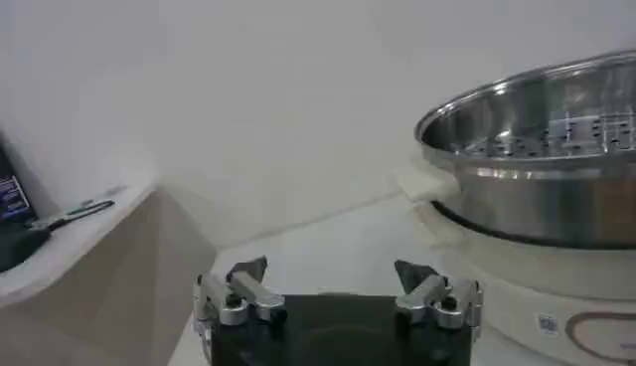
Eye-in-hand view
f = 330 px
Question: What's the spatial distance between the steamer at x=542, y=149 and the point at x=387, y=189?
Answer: 357 mm

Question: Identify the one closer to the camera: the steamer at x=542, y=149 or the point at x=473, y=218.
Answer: the point at x=473, y=218

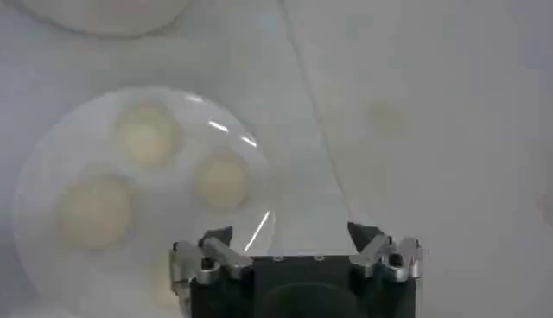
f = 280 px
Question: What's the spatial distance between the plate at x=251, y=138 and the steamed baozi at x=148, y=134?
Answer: 154 mm

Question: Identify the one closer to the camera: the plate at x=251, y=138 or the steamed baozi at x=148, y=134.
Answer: the steamed baozi

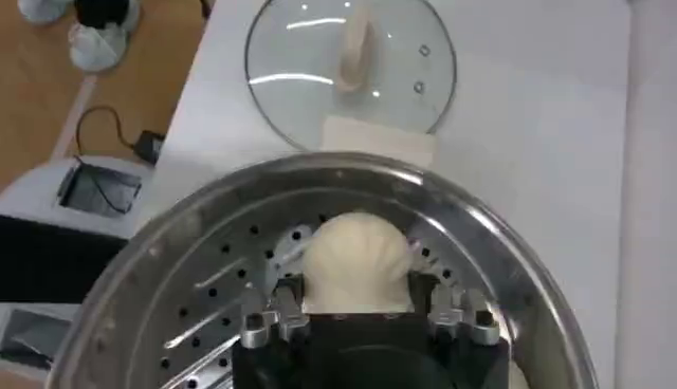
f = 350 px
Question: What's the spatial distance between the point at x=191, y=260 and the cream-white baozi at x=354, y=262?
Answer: 132 mm

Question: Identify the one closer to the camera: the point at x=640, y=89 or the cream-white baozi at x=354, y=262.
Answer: the cream-white baozi at x=354, y=262

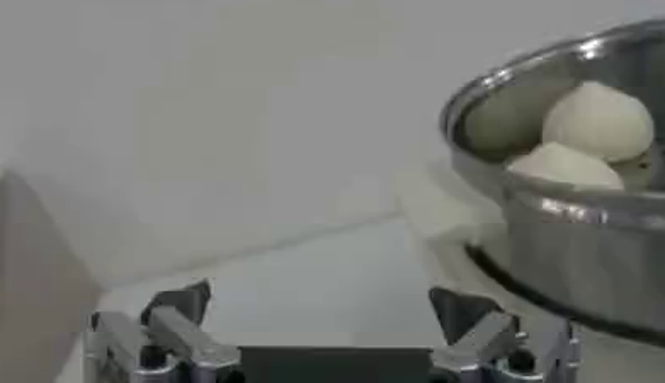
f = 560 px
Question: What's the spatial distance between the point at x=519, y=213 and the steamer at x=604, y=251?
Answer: 42 mm

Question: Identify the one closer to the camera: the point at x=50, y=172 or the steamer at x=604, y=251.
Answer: the steamer at x=604, y=251

